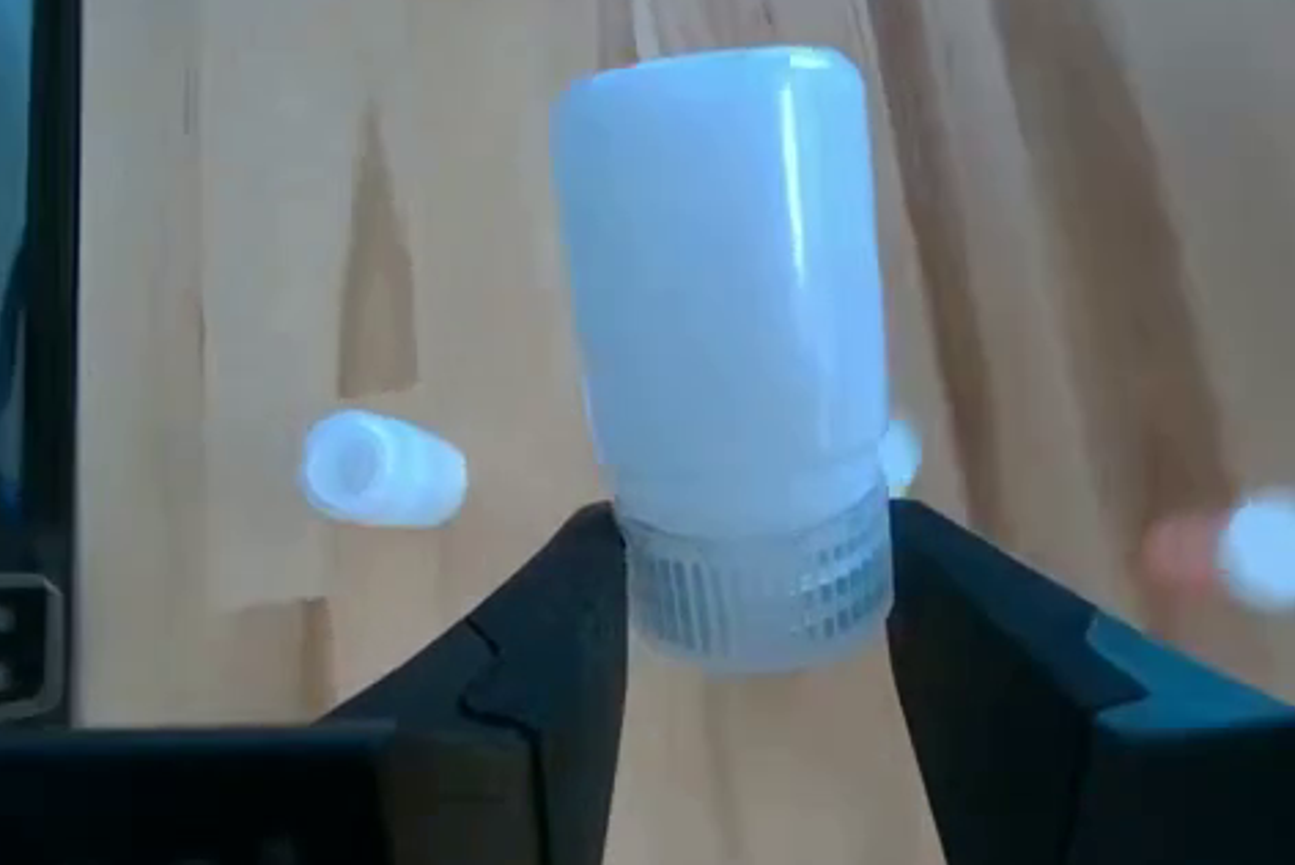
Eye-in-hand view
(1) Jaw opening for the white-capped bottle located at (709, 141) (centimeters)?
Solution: About 3.3 cm across.
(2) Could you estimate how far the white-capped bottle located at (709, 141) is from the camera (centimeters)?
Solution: The camera is 8.5 cm from the white-capped bottle located at (709, 141).
